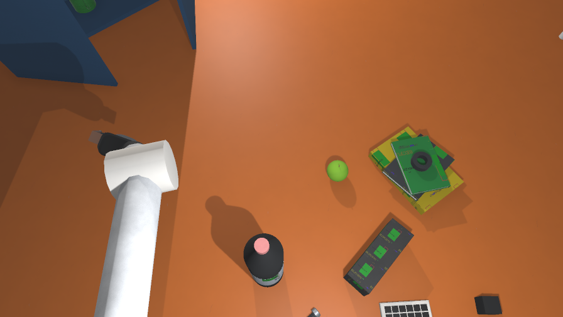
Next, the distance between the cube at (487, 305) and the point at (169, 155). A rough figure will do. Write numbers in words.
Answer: thirty-four inches
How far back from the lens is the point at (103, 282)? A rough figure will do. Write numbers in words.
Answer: twenty inches
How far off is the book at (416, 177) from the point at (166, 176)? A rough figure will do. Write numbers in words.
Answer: twenty-nine inches
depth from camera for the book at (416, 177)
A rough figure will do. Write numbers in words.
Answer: forty-one inches
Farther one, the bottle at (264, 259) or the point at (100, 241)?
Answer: the point at (100, 241)
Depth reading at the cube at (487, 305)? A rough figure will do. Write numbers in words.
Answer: thirty-five inches
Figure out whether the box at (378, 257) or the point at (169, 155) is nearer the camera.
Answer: the point at (169, 155)
